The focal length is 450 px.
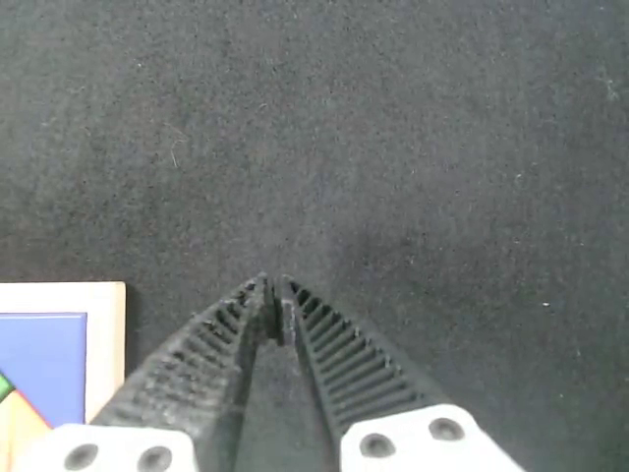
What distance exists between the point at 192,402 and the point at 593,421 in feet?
0.468

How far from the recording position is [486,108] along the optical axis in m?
0.166

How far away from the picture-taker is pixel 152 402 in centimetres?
8.3

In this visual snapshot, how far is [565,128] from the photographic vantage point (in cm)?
16.4

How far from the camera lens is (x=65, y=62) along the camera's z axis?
0.173 m

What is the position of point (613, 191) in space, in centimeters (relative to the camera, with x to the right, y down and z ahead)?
(11.0, -1.3, 16.1)

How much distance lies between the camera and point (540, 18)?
0.553 feet

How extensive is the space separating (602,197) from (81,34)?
0.672ft

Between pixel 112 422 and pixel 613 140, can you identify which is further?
pixel 613 140

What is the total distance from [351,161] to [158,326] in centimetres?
9.2

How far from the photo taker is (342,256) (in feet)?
0.529

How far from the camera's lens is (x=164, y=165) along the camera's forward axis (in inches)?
6.57

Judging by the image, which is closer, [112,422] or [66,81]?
[112,422]

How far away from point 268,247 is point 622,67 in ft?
0.483

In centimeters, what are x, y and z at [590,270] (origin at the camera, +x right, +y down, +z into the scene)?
(9.9, 1.5, 15.8)

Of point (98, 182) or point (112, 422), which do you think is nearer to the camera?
point (112, 422)

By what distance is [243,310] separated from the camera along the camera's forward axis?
113 mm

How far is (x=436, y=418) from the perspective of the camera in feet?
0.257

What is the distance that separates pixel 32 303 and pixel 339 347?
4.64 inches

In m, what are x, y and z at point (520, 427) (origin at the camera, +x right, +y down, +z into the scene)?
(0.073, 0.068, 0.154)
